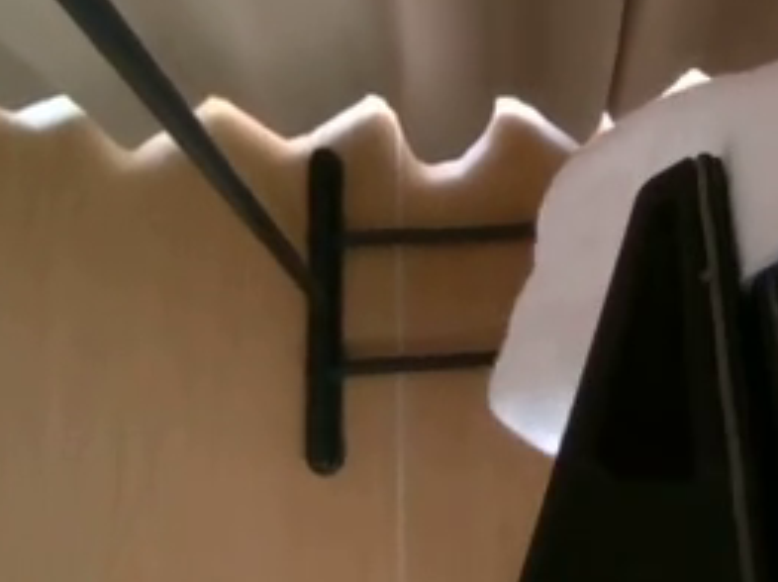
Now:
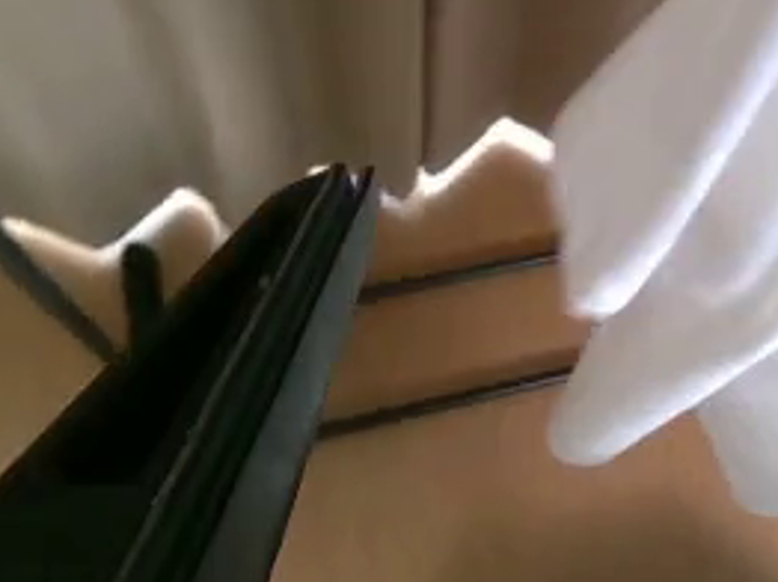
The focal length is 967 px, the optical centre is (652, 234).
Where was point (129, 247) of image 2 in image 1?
[317, 147]
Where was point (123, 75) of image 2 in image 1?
out of view
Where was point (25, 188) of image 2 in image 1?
[230, 72]
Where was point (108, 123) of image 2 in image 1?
[313, 24]
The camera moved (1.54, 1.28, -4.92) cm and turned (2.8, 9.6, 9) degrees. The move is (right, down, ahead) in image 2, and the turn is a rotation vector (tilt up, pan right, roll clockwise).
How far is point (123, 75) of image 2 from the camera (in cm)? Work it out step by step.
In image 1: out of view, so can't triangulate
Depth by eye ≈ 94.1 cm
